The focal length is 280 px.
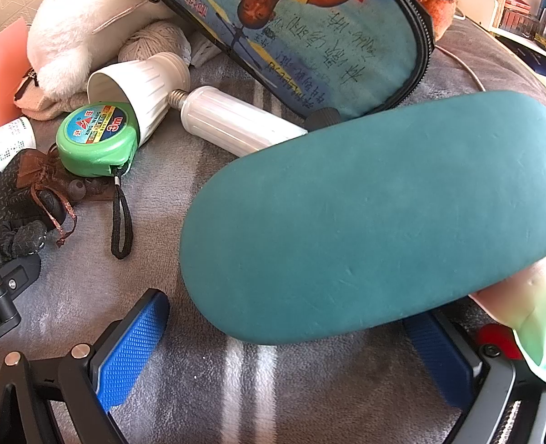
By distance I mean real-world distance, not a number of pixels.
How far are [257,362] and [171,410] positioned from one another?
34 mm

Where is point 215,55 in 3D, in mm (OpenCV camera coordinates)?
(-41, -114, 165)

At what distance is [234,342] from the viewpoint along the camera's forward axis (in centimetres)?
8.4

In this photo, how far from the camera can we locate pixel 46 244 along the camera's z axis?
101 mm

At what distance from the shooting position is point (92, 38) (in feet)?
0.370

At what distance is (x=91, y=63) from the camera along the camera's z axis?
125mm

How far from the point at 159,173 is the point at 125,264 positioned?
4.3cm

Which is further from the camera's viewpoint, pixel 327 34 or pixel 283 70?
pixel 283 70

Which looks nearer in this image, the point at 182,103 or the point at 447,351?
the point at 447,351

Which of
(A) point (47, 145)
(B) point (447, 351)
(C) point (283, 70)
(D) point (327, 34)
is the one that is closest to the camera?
(B) point (447, 351)

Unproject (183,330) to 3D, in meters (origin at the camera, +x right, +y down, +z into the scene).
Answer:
(-0.030, 0.036, 0.086)

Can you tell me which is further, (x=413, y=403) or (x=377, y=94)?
(x=377, y=94)

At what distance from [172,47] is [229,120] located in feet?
0.283

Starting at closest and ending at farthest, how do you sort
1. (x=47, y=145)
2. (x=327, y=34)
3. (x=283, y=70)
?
(x=327, y=34) → (x=283, y=70) → (x=47, y=145)

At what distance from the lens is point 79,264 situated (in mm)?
97

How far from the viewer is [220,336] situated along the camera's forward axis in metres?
0.085

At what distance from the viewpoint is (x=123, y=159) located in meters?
0.109

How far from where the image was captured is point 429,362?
0.231 ft

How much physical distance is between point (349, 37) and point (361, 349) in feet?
0.359

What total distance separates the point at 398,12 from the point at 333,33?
0.027 meters

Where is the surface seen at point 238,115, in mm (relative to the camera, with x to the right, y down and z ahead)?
(-14, -41, 103)

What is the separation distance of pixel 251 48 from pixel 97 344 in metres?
0.129

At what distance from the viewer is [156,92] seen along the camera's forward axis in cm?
11.1
